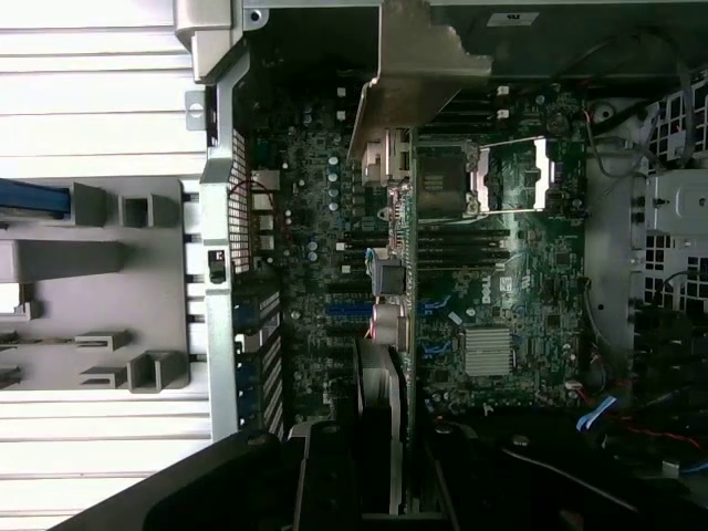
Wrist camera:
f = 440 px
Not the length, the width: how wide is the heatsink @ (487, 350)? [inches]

1.7 in

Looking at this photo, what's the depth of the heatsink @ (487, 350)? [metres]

0.408 m

